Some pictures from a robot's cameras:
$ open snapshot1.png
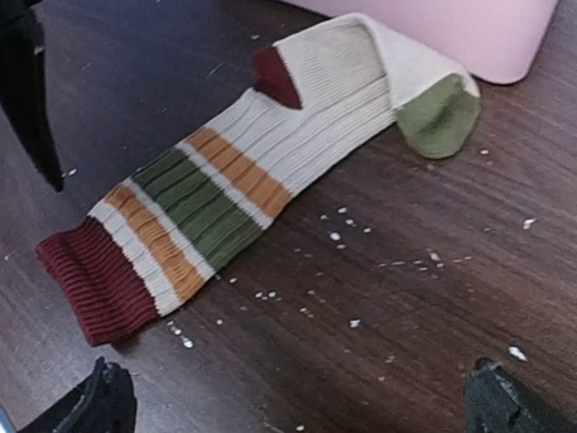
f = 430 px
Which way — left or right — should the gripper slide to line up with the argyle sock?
left
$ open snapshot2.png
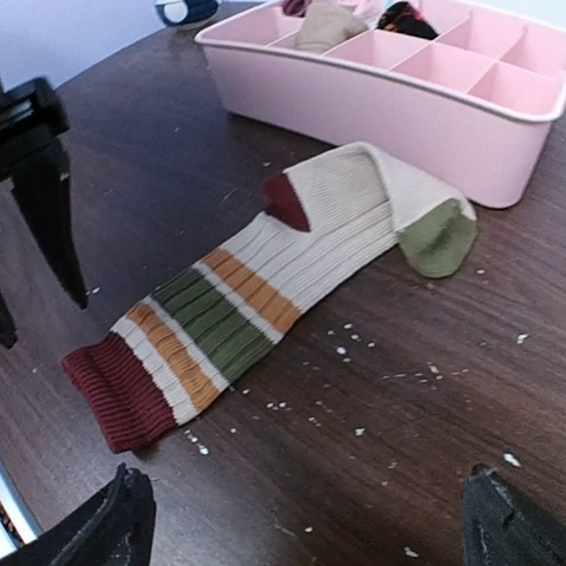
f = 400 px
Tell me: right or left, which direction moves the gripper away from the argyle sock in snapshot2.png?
right
